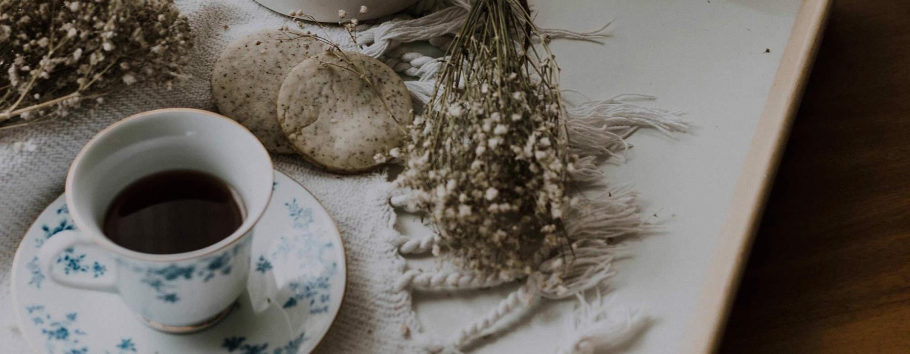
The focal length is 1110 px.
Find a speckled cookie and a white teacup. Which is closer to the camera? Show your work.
Speckled cookie: pixel (343, 112), depth ~ 52.0 cm
White teacup: pixel (168, 274), depth ~ 38.9 cm
Compare the depths: 38.9 < 52.0
Answer: white teacup
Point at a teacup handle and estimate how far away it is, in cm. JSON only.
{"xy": [71, 281], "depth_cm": 41.2}
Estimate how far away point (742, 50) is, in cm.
57.9
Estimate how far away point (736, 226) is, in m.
0.447
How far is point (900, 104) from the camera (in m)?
0.550
